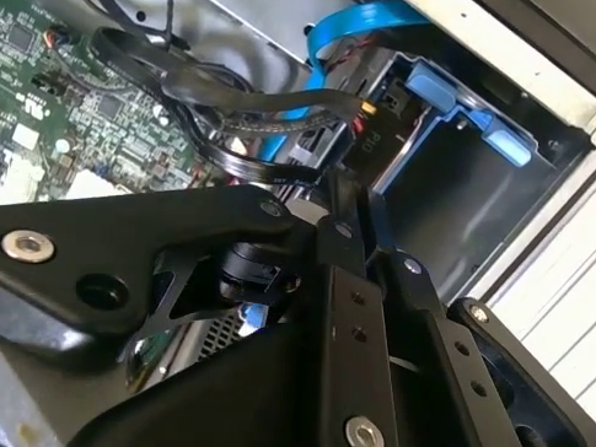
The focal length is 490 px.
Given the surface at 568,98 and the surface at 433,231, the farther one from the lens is the surface at 433,231.
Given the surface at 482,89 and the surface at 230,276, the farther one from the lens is the surface at 482,89.
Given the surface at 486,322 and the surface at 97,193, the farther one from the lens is the surface at 97,193.
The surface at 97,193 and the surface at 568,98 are 27.1 cm apart.
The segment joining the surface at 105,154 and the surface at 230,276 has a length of 23.3 cm.
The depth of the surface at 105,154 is 30.9 cm.
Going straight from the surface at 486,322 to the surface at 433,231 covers 11.7 cm.
